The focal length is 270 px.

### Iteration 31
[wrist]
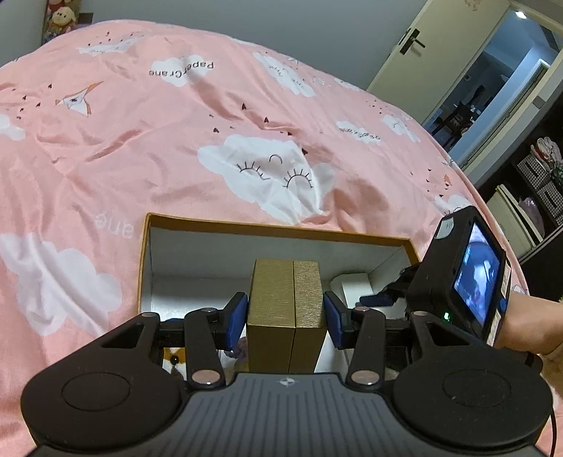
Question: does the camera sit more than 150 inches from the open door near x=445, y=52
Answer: No

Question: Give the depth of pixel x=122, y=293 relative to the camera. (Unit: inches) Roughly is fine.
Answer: 9

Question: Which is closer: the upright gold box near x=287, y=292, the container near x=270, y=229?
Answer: upright gold box


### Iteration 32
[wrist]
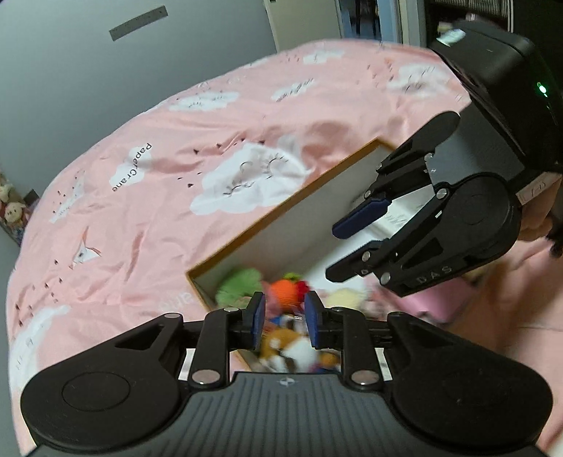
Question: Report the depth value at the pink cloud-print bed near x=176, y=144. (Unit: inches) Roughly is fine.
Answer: 25

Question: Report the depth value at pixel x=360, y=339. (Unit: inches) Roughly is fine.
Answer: 3

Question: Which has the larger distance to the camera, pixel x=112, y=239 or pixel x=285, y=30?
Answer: pixel x=285, y=30

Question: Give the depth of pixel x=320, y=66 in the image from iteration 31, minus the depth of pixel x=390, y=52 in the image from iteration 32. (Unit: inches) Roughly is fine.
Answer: 37

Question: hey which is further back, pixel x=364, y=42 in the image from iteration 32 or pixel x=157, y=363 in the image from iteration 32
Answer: pixel x=364, y=42 in the image from iteration 32

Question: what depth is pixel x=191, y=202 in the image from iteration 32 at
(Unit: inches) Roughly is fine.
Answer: 18

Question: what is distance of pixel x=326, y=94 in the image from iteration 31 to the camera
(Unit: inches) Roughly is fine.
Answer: 35

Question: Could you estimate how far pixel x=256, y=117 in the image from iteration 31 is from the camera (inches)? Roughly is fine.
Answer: 21

